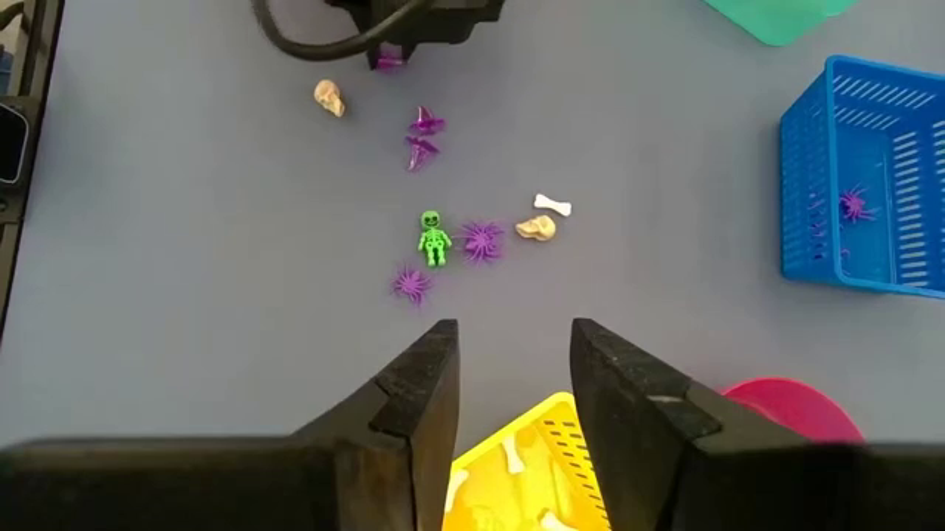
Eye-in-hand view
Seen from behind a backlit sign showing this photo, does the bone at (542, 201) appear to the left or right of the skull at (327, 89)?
left
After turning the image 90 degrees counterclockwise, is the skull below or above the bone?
below
